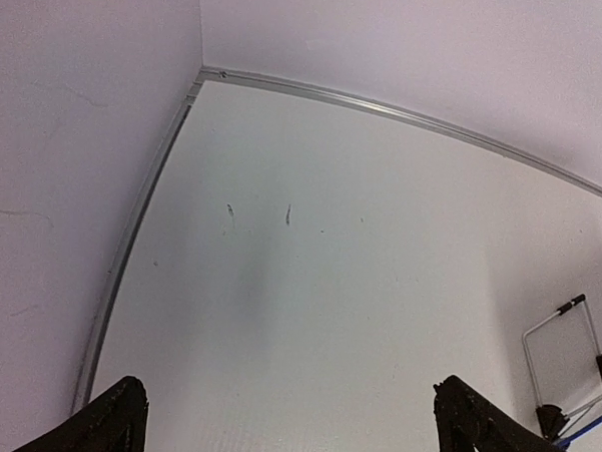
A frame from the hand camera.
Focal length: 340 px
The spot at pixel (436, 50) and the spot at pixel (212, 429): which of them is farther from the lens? It would be the spot at pixel (436, 50).
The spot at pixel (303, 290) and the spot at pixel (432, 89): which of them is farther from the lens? It would be the spot at pixel (432, 89).
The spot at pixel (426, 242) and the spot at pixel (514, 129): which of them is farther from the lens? It would be the spot at pixel (514, 129).
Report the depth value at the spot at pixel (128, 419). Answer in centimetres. I'd estimate 7.9 cm.
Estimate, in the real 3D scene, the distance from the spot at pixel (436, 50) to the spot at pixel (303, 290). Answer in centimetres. Best guess: 35.8 cm.
